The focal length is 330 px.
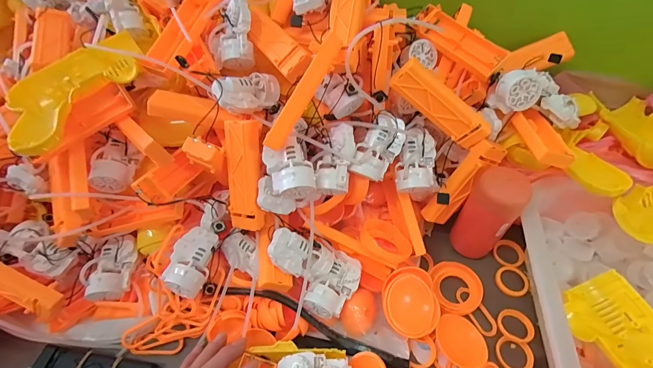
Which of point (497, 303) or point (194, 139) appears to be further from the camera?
point (497, 303)

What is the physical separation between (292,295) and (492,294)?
8.95 inches

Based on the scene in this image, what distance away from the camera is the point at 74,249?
1.194 ft

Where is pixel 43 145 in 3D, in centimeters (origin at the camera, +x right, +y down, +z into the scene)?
(-23.9, -3.3, 27.9)

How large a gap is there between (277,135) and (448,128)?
0.174 metres

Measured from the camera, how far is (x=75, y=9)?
41.7 cm

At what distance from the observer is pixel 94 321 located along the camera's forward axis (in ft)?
1.189

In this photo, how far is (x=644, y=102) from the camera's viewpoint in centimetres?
41.2

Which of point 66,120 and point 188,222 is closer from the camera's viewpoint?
point 66,120

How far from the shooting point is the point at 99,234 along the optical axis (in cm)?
36.2

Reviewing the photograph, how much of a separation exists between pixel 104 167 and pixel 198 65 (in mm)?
142

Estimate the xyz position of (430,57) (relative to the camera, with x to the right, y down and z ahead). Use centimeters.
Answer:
(11.6, -14.1, 36.9)

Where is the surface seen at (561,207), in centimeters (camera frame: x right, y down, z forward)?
(26.1, 2.6, 36.7)

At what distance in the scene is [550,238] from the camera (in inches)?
14.26

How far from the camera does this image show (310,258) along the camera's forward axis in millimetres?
336

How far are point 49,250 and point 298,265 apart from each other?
0.273 metres

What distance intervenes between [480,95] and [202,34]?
31.4 centimetres

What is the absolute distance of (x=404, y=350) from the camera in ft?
1.081

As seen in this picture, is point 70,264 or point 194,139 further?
point 70,264

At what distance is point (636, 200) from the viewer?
13.49 inches

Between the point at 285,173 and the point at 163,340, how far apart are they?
0.222 m
